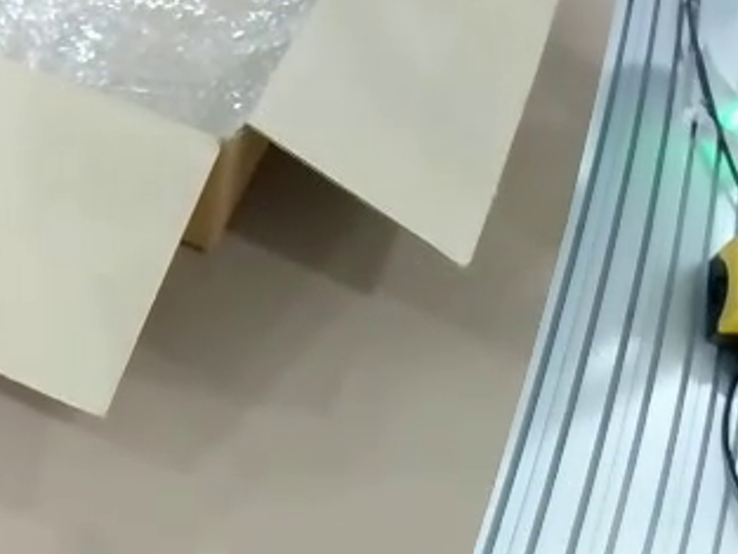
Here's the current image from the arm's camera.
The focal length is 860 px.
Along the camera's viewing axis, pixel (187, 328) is 42.3 cm out.
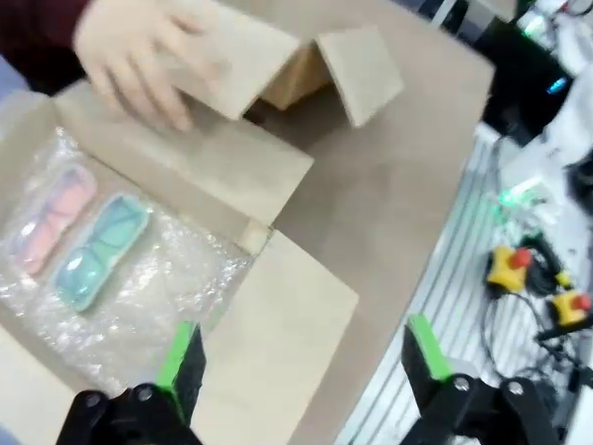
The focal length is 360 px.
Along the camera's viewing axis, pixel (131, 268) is 40.9 cm out.
